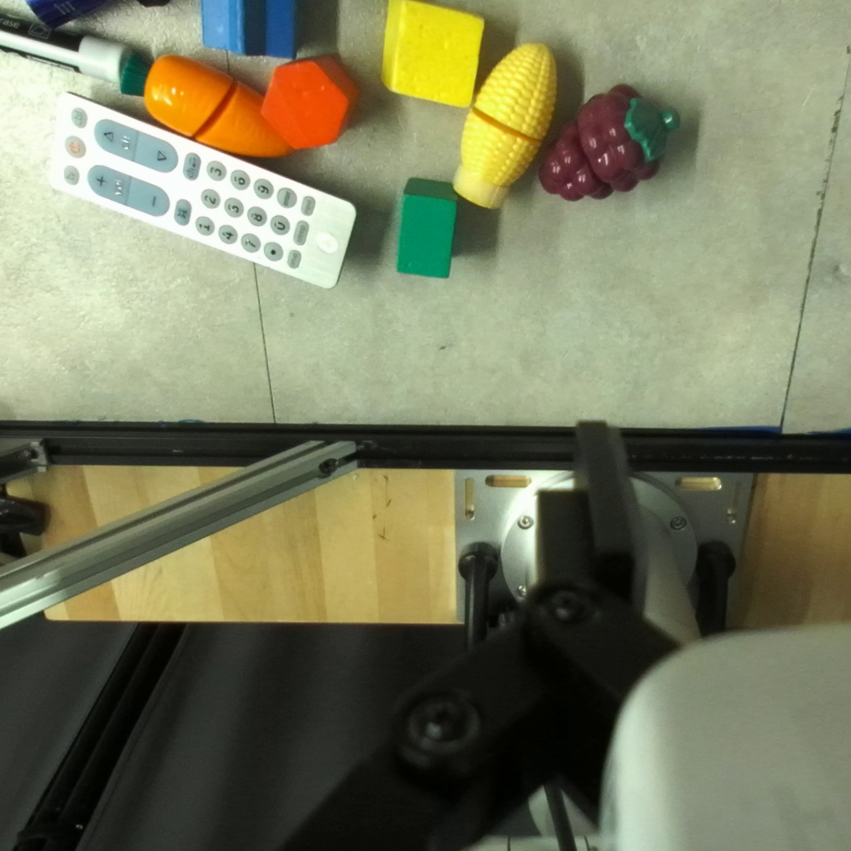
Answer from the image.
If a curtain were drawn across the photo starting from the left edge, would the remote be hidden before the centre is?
yes
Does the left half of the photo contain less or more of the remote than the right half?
more
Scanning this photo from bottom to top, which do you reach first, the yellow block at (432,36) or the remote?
the remote
